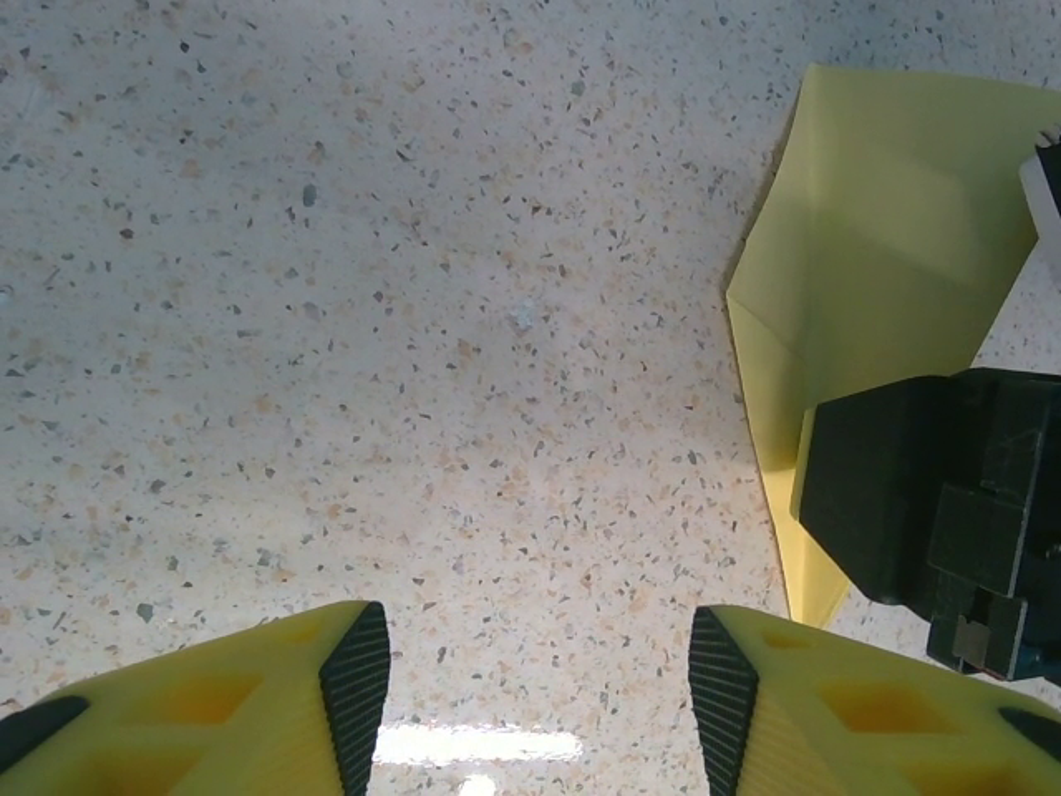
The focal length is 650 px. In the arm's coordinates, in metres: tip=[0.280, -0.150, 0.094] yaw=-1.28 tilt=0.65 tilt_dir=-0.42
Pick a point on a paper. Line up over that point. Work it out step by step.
Paper: at (892, 236)
Spot straight below the gripper: (398, 527)
Offset right in the image ~ 0.162 m
Offset up in the image ~ 0.088 m
Image right, in the arm's axes = (cos(yaw), sin(yaw)) = (cos(-1.28), sin(-1.28)) = (0.287, -0.958)
Image up, in the arm's axes = (-sin(yaw), cos(yaw)) = (0.958, 0.287)
Move = offset right * image right + offset up * image up = 0.162 * (0.287, -0.958) + 0.088 * (0.958, 0.287) = (0.131, -0.130) m
Target = tip + move = (0.280, -0.150) + (0.131, -0.130) = (0.411, -0.280) m
Length of the move = sqrt(0.131**2 + (-0.130)**2) = 0.185 m
Lined up before moving (within 0.02 m)? 0.185 >= 0.02, so no
